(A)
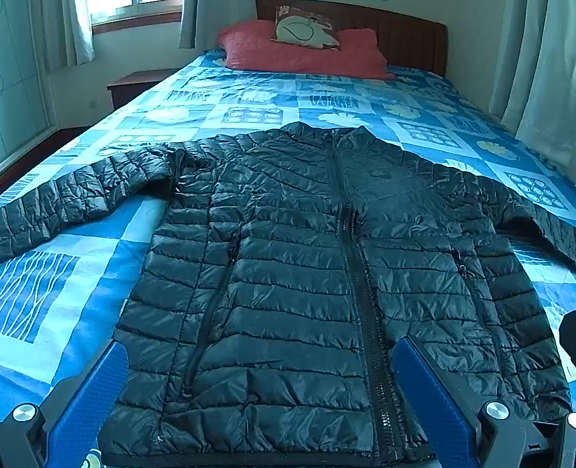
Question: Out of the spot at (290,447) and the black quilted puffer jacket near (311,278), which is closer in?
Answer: the spot at (290,447)

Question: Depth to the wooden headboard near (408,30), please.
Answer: 159.2 centimetres

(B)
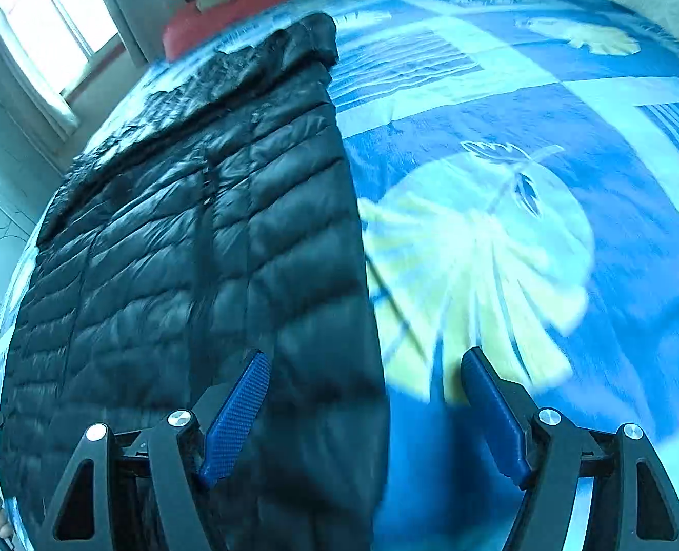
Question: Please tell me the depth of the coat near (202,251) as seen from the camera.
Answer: 17.2 centimetres

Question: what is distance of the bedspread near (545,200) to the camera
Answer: 12.6 centimetres

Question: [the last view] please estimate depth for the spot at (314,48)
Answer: 25.3 centimetres

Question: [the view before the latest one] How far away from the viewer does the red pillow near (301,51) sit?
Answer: 141.1 centimetres

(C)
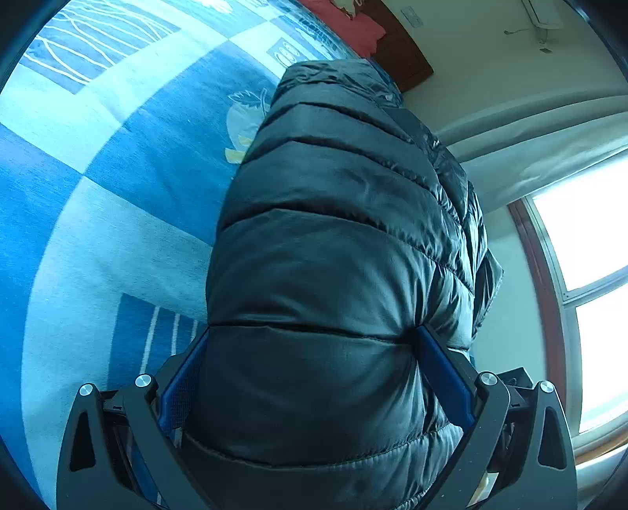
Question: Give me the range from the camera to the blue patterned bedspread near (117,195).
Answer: 8.2 centimetres

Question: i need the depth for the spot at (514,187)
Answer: 56.2 centimetres

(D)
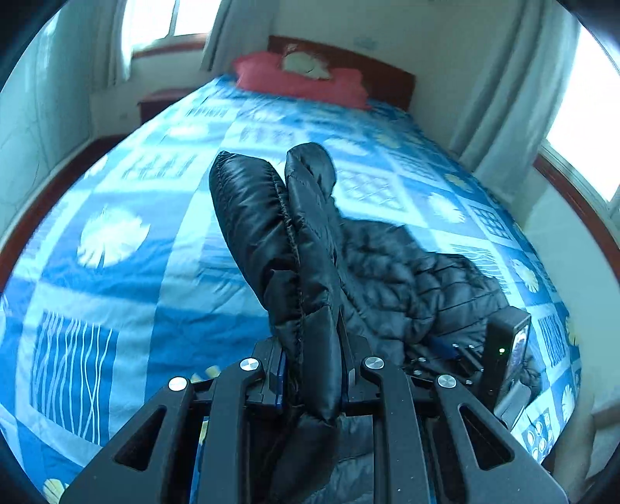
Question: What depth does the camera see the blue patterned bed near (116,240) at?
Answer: 26.6 centimetres

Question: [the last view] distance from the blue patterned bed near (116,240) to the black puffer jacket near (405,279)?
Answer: 43.2 centimetres

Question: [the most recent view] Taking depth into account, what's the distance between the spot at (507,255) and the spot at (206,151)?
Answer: 87.3 centimetres

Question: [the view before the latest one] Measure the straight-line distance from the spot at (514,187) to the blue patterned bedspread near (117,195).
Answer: 91.2 centimetres

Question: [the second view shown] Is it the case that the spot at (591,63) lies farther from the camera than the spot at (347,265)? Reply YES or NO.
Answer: YES

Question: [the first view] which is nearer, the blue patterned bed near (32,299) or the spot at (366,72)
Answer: the blue patterned bed near (32,299)

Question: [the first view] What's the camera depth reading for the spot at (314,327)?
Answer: 30.3 centimetres

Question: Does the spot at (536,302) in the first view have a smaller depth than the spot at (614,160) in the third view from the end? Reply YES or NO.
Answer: NO

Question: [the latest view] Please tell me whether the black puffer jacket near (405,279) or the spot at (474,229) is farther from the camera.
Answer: the spot at (474,229)

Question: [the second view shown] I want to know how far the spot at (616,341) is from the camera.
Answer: 8.4 centimetres

